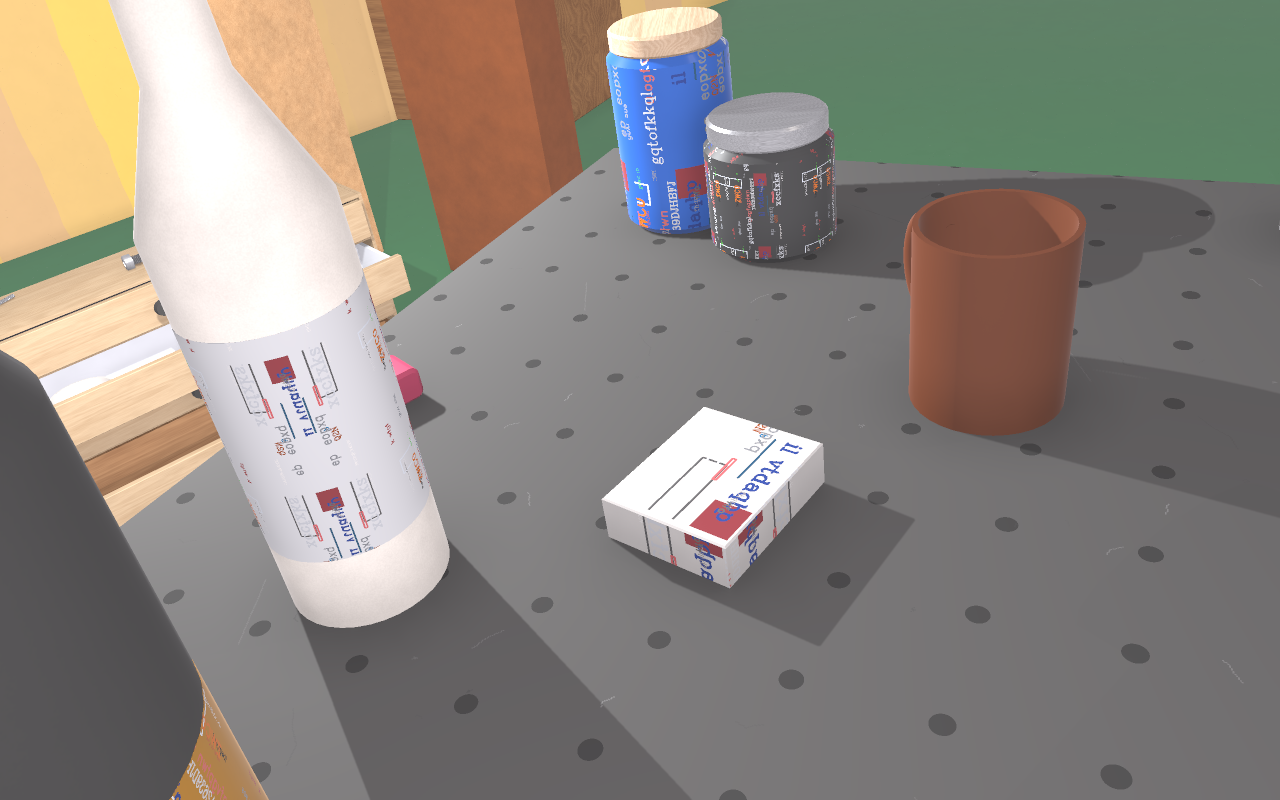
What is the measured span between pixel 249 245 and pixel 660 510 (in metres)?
0.206

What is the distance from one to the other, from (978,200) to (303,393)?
346mm

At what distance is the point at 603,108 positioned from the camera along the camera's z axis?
3.383 m

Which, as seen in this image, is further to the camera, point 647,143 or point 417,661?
point 647,143

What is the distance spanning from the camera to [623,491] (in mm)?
471

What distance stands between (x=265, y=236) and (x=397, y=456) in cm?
11.5

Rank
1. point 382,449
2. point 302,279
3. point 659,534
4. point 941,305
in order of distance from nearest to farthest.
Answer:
point 302,279 → point 382,449 → point 659,534 → point 941,305

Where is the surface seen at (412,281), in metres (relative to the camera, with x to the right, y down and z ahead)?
(-0.551, -0.287, 2.447)

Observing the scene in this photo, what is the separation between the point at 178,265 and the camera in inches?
14.05

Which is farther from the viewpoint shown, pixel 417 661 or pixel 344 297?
pixel 417 661

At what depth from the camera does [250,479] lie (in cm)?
41.6

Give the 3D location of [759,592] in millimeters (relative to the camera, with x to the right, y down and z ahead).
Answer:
(52, 84, 440)

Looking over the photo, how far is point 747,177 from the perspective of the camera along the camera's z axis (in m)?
0.663

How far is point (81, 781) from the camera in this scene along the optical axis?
179mm

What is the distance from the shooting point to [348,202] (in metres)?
1.847

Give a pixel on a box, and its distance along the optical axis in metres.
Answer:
(715, 494), 0.460 metres

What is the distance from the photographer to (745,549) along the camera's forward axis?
0.446m

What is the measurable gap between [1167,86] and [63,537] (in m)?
3.266
